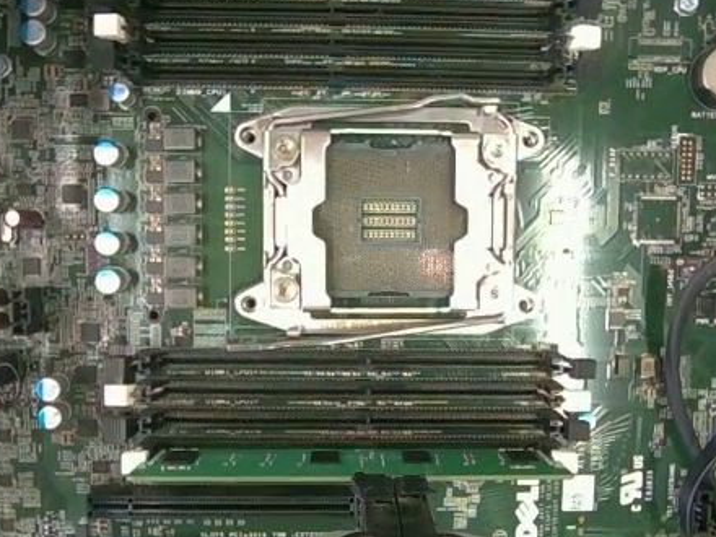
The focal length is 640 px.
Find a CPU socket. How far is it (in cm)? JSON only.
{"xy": [391, 199], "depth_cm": 21.5}
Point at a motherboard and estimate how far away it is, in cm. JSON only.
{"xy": [337, 212], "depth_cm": 21.4}
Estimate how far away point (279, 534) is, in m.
0.225
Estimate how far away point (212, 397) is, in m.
0.219
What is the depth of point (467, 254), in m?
0.214
